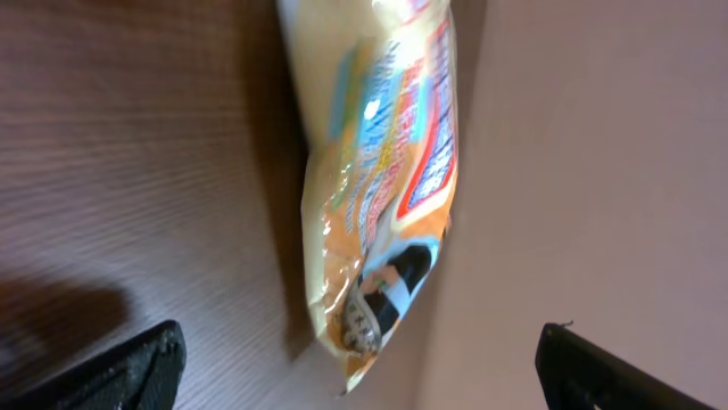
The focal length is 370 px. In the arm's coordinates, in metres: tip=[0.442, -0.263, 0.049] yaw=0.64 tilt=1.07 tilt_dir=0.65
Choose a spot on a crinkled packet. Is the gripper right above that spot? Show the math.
Crinkled packet: pixel (370, 46)
Where the gripper would land: (220, 281)
Error right in the picture ≈ 0.038 m
Error up in the picture ≈ 0.069 m
Picture right, in the arm's axes = (cos(yaw), sin(yaw)) = (cos(0.64), sin(0.64)) = (0.802, 0.597)
Picture up, in the arm's axes = (-sin(yaw), cos(yaw)) = (-0.597, 0.802)
Move = error right × picture right + error up × picture up = 0.038 × (0.802, 0.597) + 0.069 × (-0.597, 0.802) = (-0.011, 0.078) m
Goal = tip + move = (0.442, -0.263) + (-0.011, 0.078) = (0.431, -0.185) m
Distance to move = √((-0.011)² + 0.078²) = 0.079 m
Lined up (within 0.02 m)? 0.079 ≥ 0.02, so no
